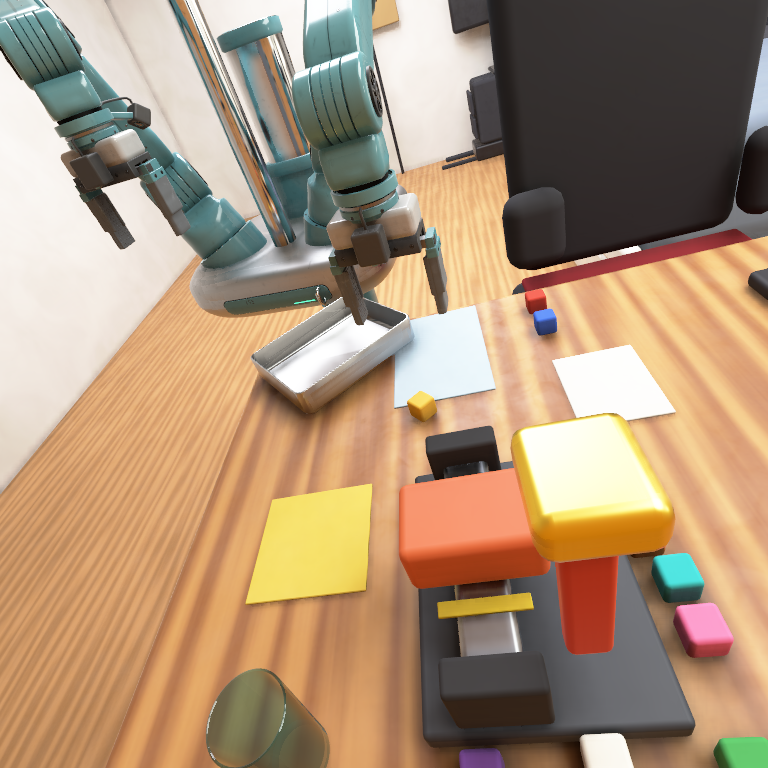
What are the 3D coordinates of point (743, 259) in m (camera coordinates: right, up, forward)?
(0.526, 0.182, 0.678)

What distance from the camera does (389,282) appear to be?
2688 millimetres

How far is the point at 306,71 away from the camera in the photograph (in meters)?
0.411

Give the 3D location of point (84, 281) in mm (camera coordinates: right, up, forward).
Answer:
(-1866, 638, 2883)

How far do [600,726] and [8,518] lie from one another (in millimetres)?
2458

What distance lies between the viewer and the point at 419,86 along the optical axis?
3.944 metres

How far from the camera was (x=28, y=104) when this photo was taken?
107.78 inches

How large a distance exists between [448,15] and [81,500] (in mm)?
4185

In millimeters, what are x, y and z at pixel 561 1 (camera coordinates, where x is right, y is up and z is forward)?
(309, 667, 807)

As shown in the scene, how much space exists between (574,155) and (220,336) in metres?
2.281

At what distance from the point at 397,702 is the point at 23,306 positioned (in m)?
2.905

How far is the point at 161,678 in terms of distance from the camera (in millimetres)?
440

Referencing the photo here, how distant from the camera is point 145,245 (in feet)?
11.587

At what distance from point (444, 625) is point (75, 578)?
5.710 feet

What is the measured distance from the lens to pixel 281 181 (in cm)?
113.0

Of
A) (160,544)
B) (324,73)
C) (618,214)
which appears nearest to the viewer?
(324,73)

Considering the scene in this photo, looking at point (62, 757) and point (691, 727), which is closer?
point (691, 727)

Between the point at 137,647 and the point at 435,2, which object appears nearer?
the point at 137,647

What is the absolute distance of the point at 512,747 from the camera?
1.079 feet

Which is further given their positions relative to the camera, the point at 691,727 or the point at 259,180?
the point at 259,180

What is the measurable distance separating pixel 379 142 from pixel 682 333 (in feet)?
1.479

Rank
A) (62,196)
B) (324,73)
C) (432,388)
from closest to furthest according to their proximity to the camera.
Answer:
(324,73)
(432,388)
(62,196)

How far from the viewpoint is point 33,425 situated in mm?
2370
